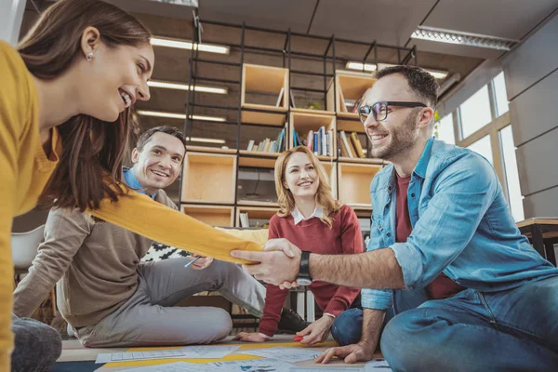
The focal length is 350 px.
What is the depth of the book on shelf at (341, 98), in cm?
388.3
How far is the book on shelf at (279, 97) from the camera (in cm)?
388.5
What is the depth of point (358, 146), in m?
3.801
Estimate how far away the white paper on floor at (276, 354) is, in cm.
133.4
